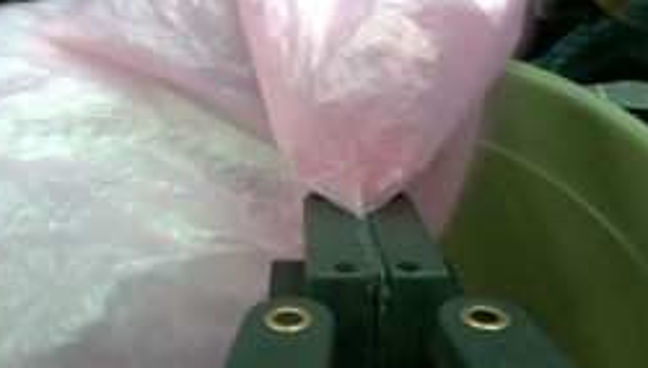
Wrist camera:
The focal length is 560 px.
Query: Going by depth from the camera, is point (x=638, y=174) the nearer one relative to point (x=314, y=63)? True or false?
Result: False
Query: Say which is more distant from the camera: point (x=423, y=242) or point (x=149, y=172).
Result: Point (x=149, y=172)
Query: Please estimate how far point (x=491, y=60) lies from point (x=314, y=63).
Result: 3.3cm
Query: Taking depth into account, what's the distance between point (x=423, y=242) and point (x=270, y=68)?
Result: 5.1cm
Query: Depth reading at point (x=317, y=141)?
Result: 11.5cm
Query: Find the distance between point (x=317, y=141) and point (x=149, y=172).
Result: 6.6cm
Query: Is point (x=270, y=68) more than 20cm from where the picture was taken? True or false?
Result: False
Query: Tell me if point (x=491, y=60) is beyond 6cm from the camera. True or false?
Result: True
